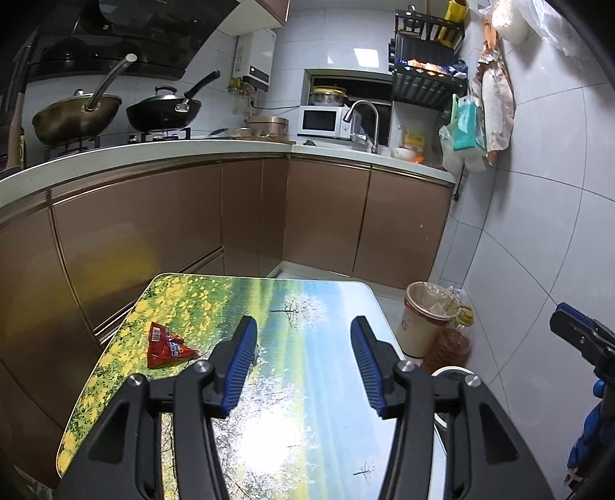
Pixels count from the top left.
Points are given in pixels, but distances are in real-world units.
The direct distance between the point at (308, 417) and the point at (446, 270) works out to 40 inches.
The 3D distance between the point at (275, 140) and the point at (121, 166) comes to 30 inches.
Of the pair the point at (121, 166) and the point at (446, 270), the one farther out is the point at (446, 270).
